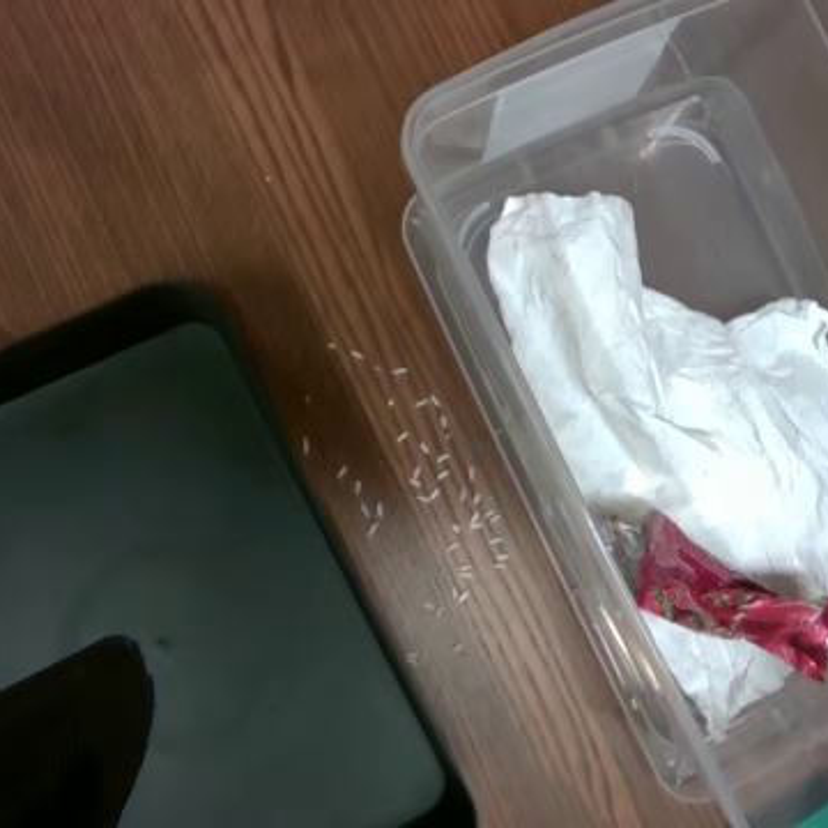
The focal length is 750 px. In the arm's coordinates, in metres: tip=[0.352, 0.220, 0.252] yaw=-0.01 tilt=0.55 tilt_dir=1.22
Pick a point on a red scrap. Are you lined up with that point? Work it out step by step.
Red scrap: pixel (727, 603)
Going straight down, the gripper lands at: (396, 520)
Offset right in the image ≈ 0.149 m
Offset up in the image ≈ -0.037 m
Image right, in the arm's axes = (cos(yaw), sin(yaw)) = (cos(-0.01), sin(-0.01)) = (1.000, -0.010)
Image up, in the arm's axes = (-sin(yaw), cos(yaw)) = (0.010, 1.000)
Move = offset right × image right + offset up × image up = 0.149 × (1.000, -0.010) + (-0.037) × (0.010, 1.000) = (0.149, -0.038) m
Goal = tip + move = (0.352, 0.220) + (0.149, -0.038) = (0.501, 0.182) m
Distance to move = √(0.149² + (-0.038)²) = 0.154 m
Lined up (within 0.02 m)? 0.154 ≥ 0.02, so no
